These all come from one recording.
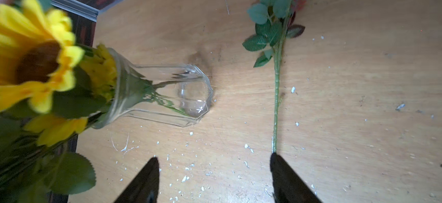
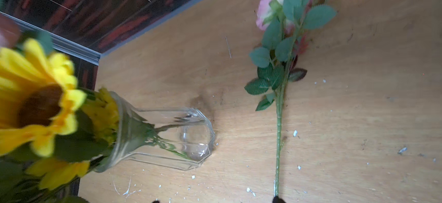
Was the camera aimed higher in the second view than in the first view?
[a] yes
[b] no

[a] yes

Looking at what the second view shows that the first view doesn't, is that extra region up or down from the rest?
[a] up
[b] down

[a] up

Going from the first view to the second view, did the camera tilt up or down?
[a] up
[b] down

[a] up

